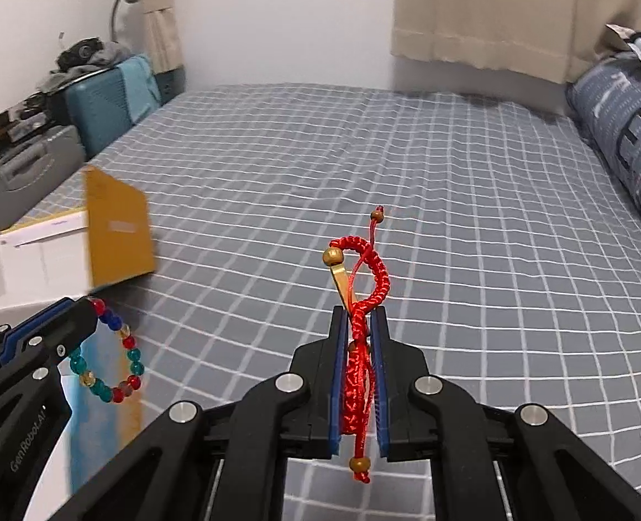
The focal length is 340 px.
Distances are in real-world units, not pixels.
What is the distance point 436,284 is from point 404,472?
25.6cm

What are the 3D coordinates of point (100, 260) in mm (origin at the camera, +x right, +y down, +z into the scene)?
(-226, 4, 296)

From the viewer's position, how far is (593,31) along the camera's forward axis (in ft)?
1.823

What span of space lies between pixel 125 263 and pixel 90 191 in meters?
0.113

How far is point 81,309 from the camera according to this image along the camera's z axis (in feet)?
0.459

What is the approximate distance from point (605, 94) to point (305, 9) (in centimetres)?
95.5

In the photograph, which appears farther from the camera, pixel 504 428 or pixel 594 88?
pixel 594 88

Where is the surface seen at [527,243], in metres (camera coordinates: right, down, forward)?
(0.339, -0.024, 0.487)

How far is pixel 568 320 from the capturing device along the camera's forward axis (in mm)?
351

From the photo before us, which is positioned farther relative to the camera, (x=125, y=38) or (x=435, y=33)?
(x=125, y=38)

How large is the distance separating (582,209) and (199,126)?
104.0 cm

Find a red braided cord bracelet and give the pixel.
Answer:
[366,295]

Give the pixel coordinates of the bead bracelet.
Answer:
[117,354]

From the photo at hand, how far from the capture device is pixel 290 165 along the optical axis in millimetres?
738

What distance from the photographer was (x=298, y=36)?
96.8 cm

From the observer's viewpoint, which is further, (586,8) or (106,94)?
(106,94)

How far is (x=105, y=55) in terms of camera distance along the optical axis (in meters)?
0.854

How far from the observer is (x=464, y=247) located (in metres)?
0.495

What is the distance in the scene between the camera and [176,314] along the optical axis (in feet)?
1.337
